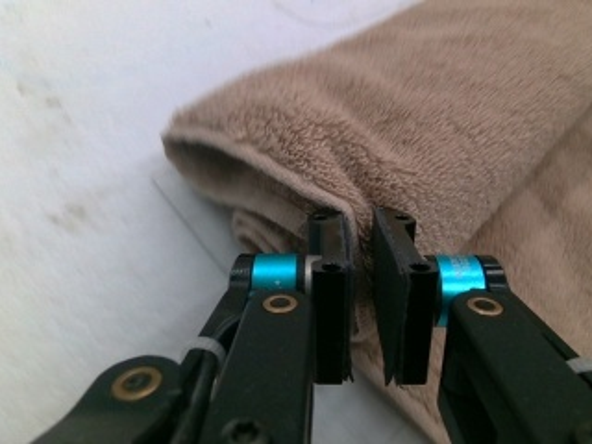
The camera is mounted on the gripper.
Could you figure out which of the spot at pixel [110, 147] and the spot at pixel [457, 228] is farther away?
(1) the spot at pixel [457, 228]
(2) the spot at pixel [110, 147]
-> (2)
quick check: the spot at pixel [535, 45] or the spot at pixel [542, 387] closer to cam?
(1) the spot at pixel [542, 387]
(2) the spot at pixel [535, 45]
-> (1)
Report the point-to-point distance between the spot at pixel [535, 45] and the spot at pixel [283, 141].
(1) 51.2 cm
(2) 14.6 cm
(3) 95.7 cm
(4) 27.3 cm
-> (2)
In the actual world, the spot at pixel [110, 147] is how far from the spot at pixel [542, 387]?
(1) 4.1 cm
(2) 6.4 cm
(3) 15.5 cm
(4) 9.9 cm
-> (3)
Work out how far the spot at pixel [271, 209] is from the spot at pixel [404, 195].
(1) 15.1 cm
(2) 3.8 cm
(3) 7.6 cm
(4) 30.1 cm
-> (2)
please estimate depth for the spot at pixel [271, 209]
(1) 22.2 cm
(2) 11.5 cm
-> (2)
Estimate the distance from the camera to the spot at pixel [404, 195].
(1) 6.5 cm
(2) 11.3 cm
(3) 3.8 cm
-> (2)
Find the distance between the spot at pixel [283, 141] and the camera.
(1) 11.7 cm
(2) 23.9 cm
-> (1)
